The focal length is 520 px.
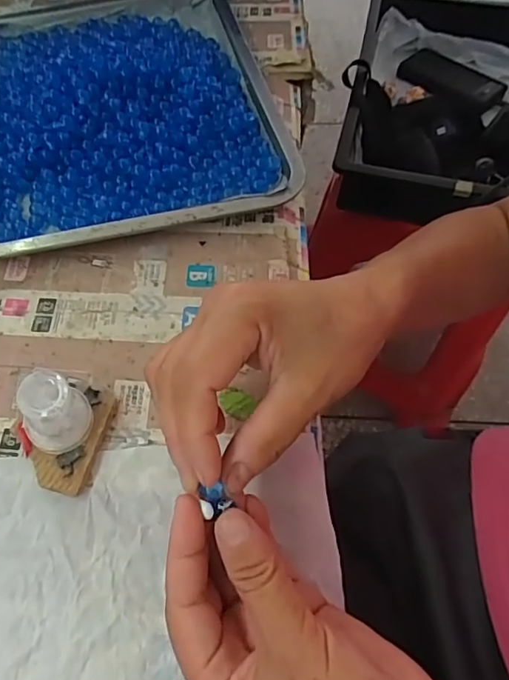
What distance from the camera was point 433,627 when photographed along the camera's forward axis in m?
0.36

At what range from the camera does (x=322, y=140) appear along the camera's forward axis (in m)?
1.48

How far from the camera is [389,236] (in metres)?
0.81

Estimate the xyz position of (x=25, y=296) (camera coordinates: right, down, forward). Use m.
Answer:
(-0.167, -0.032, 0.346)

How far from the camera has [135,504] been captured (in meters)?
0.29

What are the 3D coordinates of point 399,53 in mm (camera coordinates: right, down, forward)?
(225, -483, 904)

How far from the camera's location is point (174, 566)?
22.4 centimetres

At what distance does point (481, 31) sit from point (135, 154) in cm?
74.0

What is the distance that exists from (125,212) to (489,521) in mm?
334

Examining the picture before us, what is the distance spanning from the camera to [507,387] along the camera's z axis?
1.19 metres

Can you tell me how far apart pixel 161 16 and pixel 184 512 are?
1.594ft

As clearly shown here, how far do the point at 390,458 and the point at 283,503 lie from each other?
0.15m

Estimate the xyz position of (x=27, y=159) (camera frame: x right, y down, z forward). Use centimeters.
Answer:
(-18.5, -14.5, 38.1)

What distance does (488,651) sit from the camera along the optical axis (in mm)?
355

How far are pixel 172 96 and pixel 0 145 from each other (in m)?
0.15

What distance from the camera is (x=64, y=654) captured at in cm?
25.1

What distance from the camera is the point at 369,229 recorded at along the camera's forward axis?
80.4 cm
